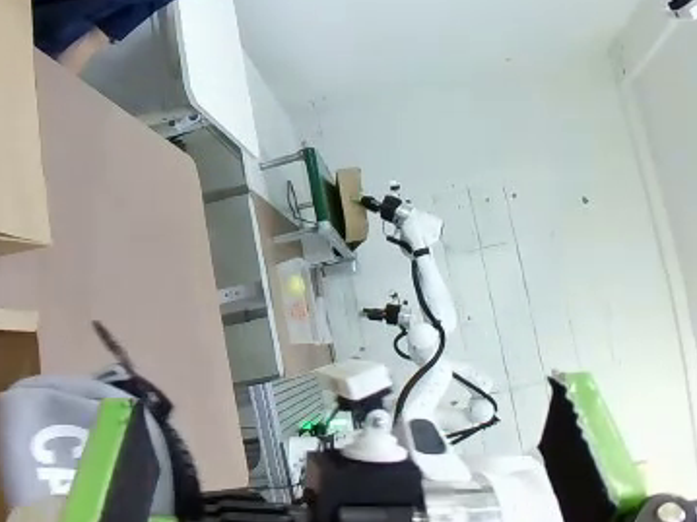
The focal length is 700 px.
Of the spot at pixel (503, 290) and the spot at pixel (82, 189), nearest the camera position is the spot at pixel (82, 189).
Straight-line distance, the spot at pixel (212, 303) to the spot at pixel (463, 86): two hundred ninety-one centimetres.
The z-distance from the camera to the spot at pixel (212, 303) is one hundred sixteen centimetres.
Relative to the camera, the spot at pixel (478, 185) sits at a depth of three hundred fifty-six centimetres.
The camera is separated from the spot at pixel (84, 134) by seventy-nine centimetres.
Between the spot at pixel (84, 134) and the spot at pixel (503, 290), the distance is two hundred eighty-four centimetres.
Looking through the camera, the spot at pixel (463, 86) is about three hundred seventy-four centimetres away.
